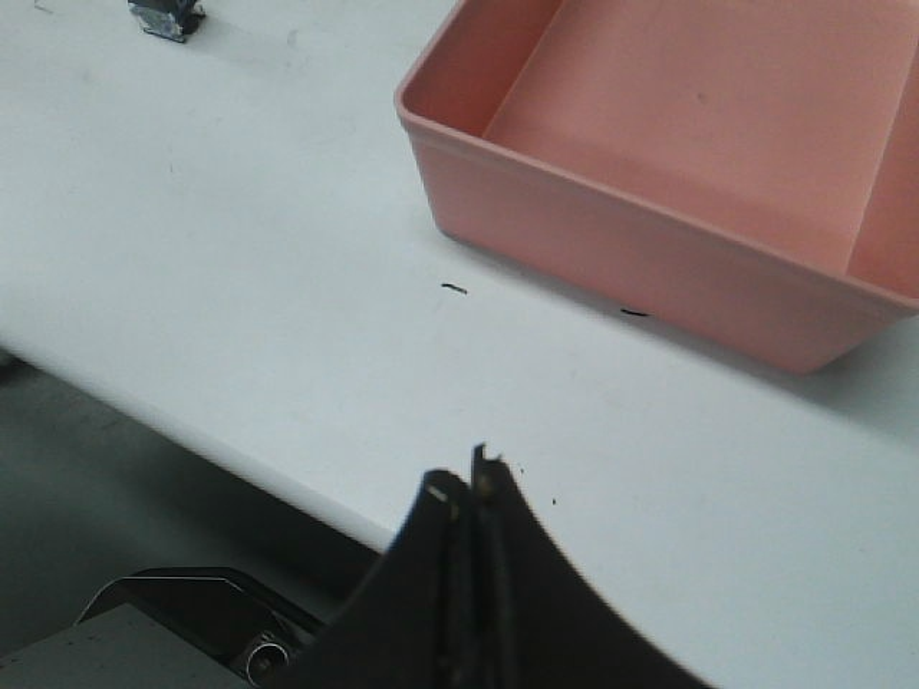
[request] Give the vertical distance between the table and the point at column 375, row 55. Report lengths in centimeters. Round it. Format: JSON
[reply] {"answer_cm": 0}
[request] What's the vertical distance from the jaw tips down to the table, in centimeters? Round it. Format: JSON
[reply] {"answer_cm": 22}
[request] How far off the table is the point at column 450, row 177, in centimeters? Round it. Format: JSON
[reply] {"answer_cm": 6}
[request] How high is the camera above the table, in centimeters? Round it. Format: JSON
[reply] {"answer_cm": 34}
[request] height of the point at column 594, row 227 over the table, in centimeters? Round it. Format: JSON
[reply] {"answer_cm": 7}
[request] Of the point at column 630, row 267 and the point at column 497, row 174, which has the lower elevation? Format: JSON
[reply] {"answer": "point at column 630, row 267"}
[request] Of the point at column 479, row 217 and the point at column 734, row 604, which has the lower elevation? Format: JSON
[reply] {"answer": "point at column 734, row 604"}
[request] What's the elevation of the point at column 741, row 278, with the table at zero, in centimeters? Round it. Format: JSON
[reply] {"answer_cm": 7}
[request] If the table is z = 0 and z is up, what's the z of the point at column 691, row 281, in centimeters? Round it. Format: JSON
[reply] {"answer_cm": 6}
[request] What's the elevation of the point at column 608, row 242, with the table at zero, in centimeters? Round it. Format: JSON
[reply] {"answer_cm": 6}
